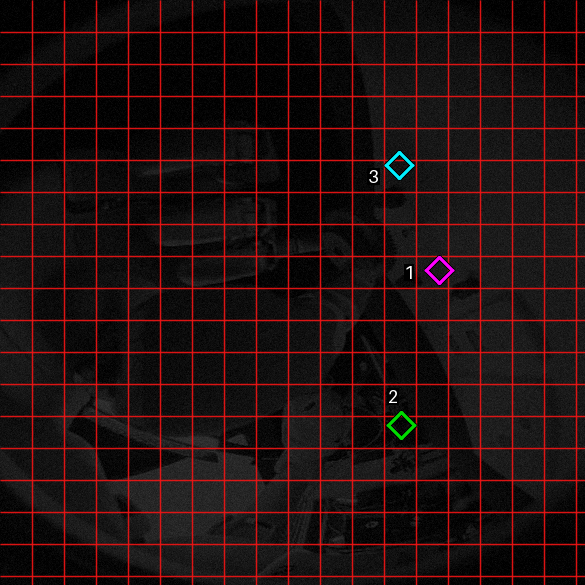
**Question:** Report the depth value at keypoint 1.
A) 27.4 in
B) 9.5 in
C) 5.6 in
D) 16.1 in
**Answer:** C) 5.6 in

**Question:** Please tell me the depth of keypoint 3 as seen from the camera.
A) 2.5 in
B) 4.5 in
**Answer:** B) 4.5 in

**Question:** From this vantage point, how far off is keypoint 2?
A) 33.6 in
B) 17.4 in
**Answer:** B) 17.4 in

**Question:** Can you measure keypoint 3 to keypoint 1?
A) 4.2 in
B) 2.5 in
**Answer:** A) 4.2 in

